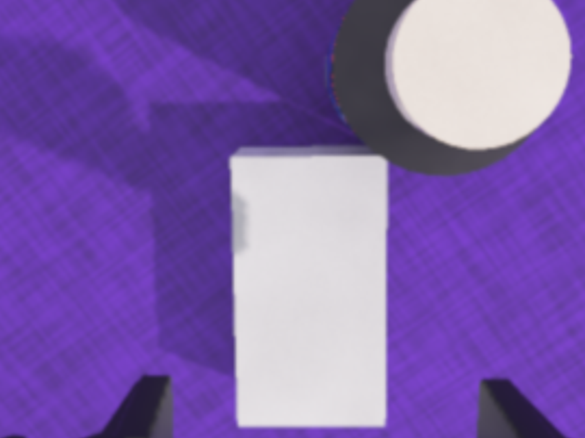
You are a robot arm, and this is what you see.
lens-to-bottle seen at 447,61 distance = 13.1 cm
the block seen at 310,287 range from camera = 21.8 cm
depth to the surface at 85,35 = 23.8 cm
camera-to-surface at 505,263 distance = 24.9 cm
